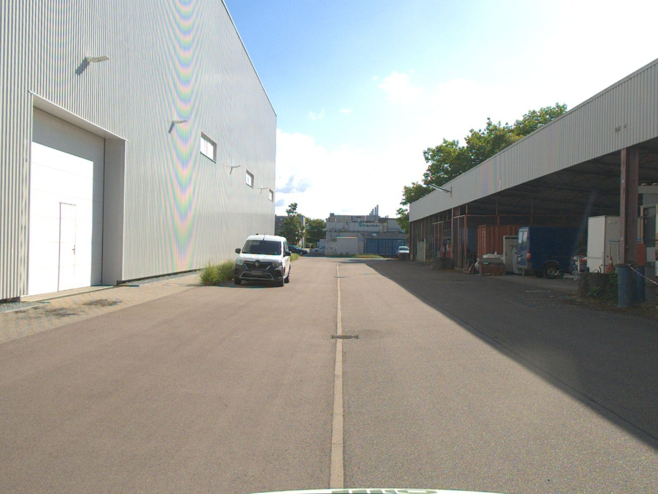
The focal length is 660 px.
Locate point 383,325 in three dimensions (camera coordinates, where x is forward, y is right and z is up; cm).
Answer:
(1324, 108, -150)

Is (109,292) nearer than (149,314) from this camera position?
No

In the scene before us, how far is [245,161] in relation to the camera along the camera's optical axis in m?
48.2

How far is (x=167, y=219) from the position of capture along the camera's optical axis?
86.5 feet

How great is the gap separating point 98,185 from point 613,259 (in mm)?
15104

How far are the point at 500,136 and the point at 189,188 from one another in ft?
164

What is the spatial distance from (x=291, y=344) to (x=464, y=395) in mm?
4272

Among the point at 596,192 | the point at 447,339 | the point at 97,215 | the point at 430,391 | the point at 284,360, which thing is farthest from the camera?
the point at 596,192

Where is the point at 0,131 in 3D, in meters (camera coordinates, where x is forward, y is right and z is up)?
(13.42, -6.53, 2.18)

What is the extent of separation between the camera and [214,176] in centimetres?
3607

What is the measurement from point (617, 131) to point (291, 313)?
9.99 meters

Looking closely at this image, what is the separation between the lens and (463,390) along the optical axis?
7.14 meters

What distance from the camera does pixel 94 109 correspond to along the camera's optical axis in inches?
724

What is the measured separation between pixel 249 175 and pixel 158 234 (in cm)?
2669

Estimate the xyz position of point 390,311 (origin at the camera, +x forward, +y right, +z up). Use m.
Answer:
(15.97, 1.49, -1.48)

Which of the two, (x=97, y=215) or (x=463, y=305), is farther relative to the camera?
(x=97, y=215)

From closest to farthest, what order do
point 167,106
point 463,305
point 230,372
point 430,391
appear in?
point 430,391, point 230,372, point 463,305, point 167,106

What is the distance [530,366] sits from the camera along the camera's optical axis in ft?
27.6

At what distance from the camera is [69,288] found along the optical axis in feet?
61.2

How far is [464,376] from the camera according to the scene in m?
7.89

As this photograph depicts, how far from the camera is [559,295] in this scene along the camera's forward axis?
19467 millimetres

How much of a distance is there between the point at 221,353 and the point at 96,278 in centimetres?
1252

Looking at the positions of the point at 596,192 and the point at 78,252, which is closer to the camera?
the point at 78,252
